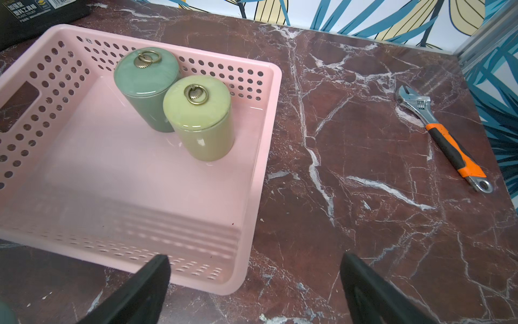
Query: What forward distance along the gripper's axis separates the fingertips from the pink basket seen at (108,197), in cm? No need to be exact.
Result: ~14 centimeters
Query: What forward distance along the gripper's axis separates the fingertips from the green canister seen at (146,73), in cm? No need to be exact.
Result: ~18 centimeters
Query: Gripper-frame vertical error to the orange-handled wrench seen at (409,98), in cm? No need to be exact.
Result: 3 centimeters up
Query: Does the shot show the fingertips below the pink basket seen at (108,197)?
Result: yes
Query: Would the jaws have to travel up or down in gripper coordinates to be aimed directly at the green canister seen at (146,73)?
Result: up
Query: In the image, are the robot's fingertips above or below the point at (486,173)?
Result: below
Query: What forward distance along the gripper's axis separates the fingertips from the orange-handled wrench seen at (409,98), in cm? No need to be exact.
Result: ~28 centimeters
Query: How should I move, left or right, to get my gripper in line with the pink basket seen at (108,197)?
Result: left
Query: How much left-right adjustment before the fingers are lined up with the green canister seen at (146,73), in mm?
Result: 134 millimeters left
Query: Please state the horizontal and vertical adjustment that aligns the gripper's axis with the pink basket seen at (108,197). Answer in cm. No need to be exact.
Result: 20 centimeters left and 7 centimeters down
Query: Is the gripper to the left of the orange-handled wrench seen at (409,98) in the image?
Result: yes
